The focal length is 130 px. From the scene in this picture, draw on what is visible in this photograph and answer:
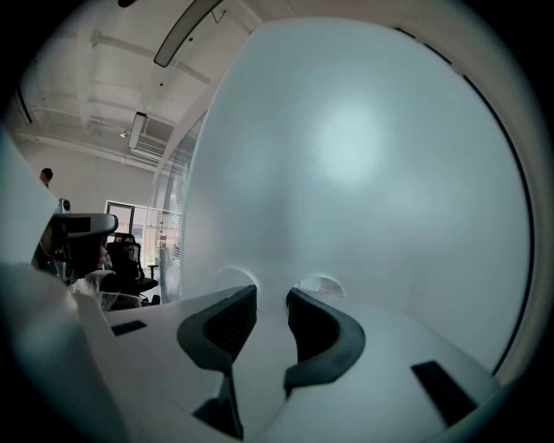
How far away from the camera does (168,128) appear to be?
2305mm
